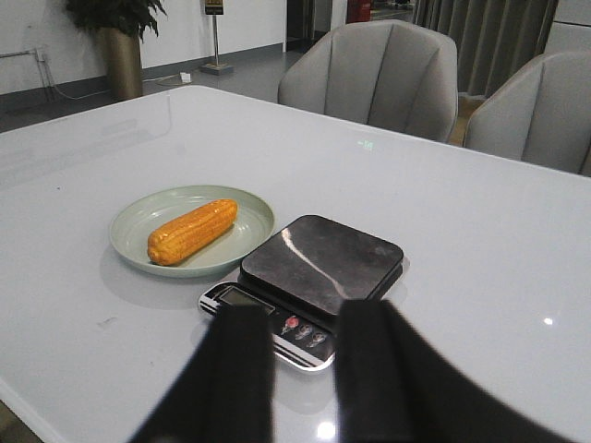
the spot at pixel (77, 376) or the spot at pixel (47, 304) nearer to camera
The spot at pixel (77, 376)
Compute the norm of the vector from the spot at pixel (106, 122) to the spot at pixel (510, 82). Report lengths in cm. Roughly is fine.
89cm
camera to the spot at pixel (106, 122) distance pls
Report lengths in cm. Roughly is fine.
94cm
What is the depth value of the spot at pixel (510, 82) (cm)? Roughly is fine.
104cm
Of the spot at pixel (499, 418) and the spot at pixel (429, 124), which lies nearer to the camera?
The spot at pixel (499, 418)
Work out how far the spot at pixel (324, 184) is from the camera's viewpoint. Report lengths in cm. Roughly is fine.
72cm
